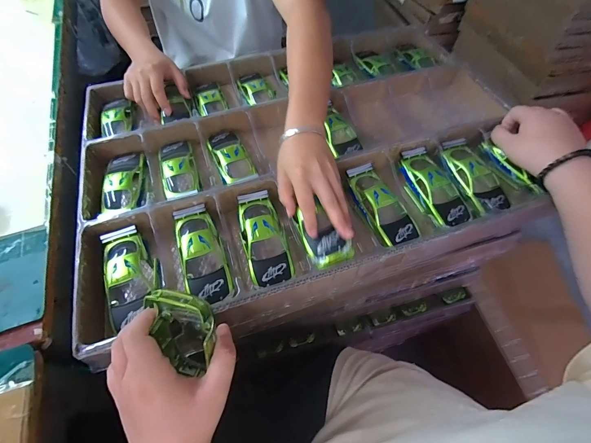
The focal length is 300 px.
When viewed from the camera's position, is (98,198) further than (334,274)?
Yes

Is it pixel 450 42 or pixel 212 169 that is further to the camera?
pixel 450 42

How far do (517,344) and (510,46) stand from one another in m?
1.456

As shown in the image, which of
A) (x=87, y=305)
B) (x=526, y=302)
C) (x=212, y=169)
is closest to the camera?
(x=87, y=305)

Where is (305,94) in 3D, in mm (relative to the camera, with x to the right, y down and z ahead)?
(13, -160, 383)

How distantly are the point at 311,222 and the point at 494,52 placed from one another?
1.753 meters

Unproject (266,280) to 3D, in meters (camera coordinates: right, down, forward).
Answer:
(-0.033, 0.068, 0.349)

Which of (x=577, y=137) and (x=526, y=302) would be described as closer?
(x=577, y=137)

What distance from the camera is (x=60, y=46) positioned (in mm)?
591

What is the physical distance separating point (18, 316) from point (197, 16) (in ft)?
2.029

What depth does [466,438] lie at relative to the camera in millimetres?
231

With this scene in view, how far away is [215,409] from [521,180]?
19.19 inches

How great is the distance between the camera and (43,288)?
0.326 m

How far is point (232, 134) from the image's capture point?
0.479 m

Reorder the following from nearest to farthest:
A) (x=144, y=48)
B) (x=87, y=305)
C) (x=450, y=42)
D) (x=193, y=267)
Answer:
1. (x=87, y=305)
2. (x=193, y=267)
3. (x=144, y=48)
4. (x=450, y=42)

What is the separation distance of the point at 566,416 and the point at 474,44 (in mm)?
1927

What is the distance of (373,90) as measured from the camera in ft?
1.700

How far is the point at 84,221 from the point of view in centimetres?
37.0

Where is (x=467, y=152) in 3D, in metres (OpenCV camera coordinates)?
(0.263, -0.106, 0.464)

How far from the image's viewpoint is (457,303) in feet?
2.172

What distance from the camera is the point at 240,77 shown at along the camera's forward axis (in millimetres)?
578

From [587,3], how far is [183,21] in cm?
140.6

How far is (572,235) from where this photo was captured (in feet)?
1.183
